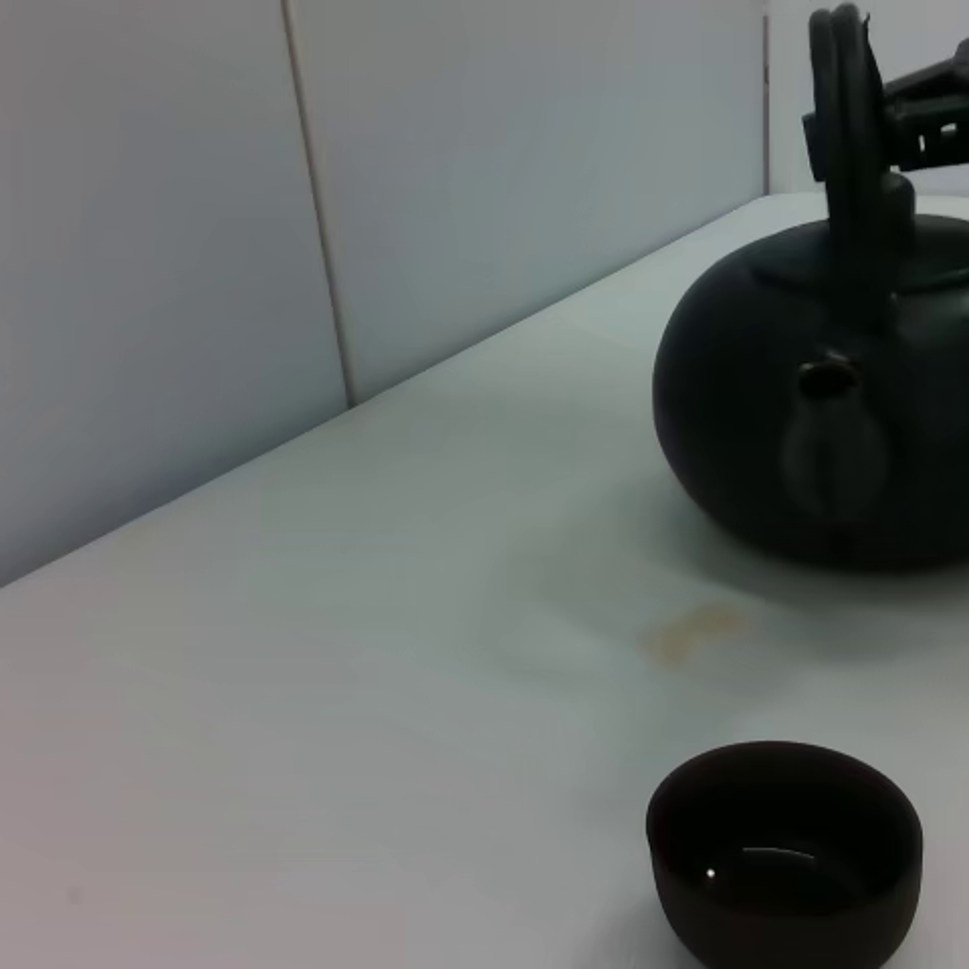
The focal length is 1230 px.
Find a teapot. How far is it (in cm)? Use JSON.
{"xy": [881, 394], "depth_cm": 32.5}
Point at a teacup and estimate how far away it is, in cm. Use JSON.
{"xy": [784, 850], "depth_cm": 26.3}
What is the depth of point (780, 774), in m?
0.260
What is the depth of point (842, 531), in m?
0.346
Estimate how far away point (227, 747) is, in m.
0.325
